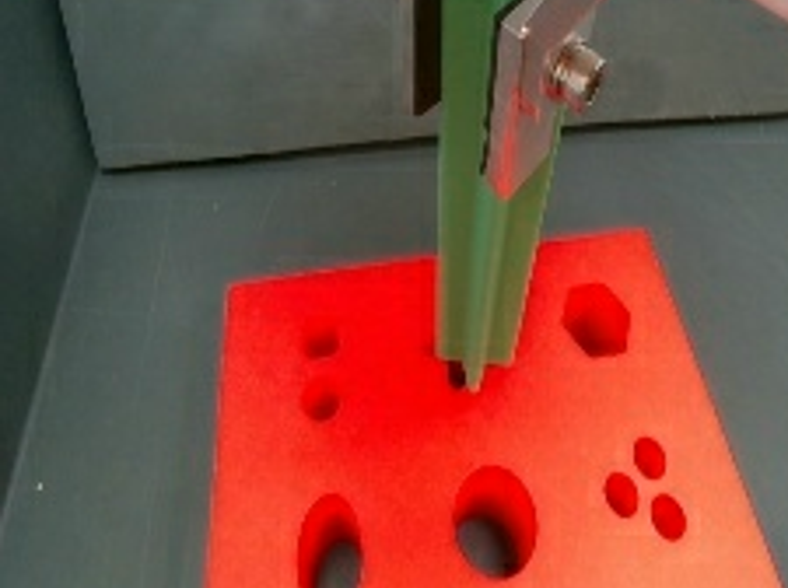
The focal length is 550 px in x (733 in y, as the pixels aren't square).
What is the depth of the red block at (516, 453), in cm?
24.8
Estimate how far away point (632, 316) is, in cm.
28.5
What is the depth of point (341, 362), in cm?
26.6
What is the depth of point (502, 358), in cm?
22.0
